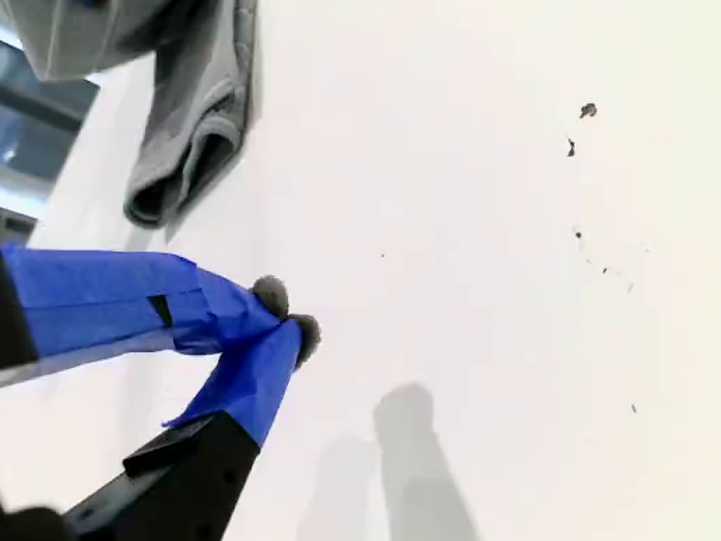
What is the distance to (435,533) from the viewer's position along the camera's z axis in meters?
0.137

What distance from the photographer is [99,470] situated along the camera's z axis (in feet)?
0.913

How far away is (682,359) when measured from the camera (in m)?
0.108

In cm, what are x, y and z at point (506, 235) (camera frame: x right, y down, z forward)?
(3.3, -0.8, 14.5)

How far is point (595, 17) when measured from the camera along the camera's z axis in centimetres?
14.4

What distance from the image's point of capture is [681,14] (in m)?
0.127

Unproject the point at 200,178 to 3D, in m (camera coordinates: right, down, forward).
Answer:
(-0.077, -0.044, 0.300)

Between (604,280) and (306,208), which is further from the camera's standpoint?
(306,208)

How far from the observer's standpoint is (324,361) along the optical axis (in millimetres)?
184

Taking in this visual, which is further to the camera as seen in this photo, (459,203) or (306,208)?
(306,208)

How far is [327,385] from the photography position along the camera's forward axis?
0.590 ft

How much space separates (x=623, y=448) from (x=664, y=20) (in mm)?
85

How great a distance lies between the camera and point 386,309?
170mm

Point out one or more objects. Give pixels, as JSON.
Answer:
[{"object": "towel", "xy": [189, 95]}]

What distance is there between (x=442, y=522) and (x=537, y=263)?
0.193ft

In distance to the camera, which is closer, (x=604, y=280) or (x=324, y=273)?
(x=604, y=280)

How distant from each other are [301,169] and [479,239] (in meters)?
0.098

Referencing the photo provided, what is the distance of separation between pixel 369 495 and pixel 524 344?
55 millimetres
